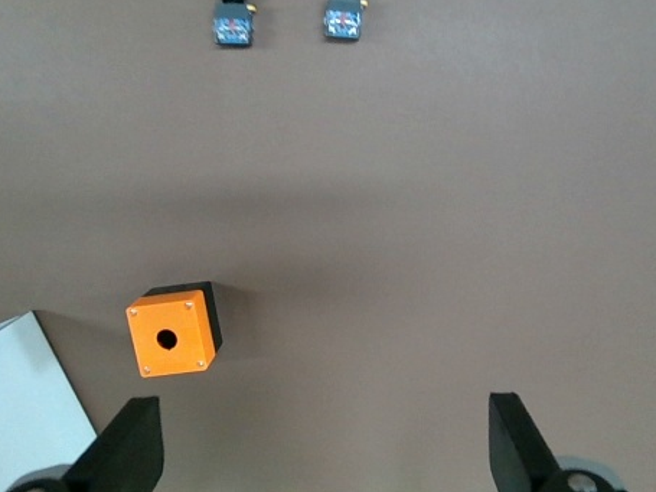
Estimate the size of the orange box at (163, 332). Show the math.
Actual span: about 9.0 cm
Opposite edges: (132, 338), (219, 322)
Span in pixels = sqrt((219 - 132)^2 + (338 - 322)^2) = 88 px
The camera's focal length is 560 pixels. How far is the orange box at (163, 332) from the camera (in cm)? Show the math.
Distance = focal length * actual span / span in pixels = 560 * 9.0 / 88 = 57.3 cm
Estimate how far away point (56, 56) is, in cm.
59.6
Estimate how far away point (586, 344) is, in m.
0.63
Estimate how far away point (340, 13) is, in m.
0.55
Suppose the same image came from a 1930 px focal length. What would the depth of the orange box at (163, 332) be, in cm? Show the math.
Distance = focal length * actual span / span in pixels = 1930 * 9.0 / 88 = 197.4 cm
